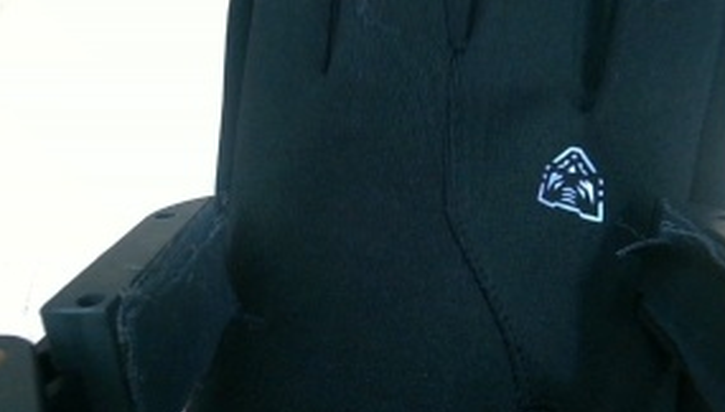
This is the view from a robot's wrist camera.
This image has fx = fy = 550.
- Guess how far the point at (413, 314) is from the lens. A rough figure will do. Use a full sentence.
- In this image, the depth of the point at (413, 314) is roughly 103 millimeters.
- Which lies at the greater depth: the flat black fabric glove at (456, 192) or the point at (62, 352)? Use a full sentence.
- Out of the flat black fabric glove at (456, 192) and the point at (62, 352), the one further from the camera is the flat black fabric glove at (456, 192).
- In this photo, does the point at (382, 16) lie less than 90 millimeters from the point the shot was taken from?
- no
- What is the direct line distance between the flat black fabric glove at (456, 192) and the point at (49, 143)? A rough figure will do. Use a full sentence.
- The distance of the flat black fabric glove at (456, 192) from the point at (49, 143) is about 93 millimeters.
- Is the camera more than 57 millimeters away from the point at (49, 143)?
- yes
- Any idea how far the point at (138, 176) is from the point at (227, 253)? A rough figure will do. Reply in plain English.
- Straight-line distance, the point at (138, 176) to the point at (227, 253): 37 millimeters.
